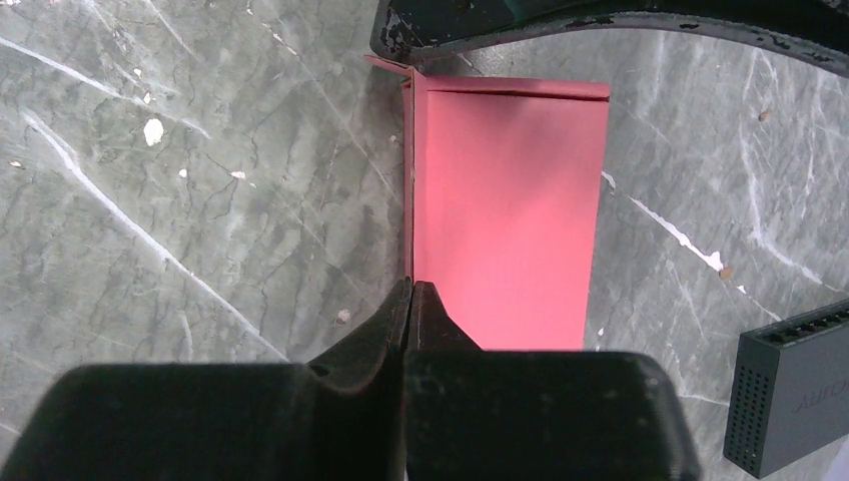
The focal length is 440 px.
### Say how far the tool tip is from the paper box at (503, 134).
66 millimetres

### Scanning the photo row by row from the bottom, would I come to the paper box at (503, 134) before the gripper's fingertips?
no

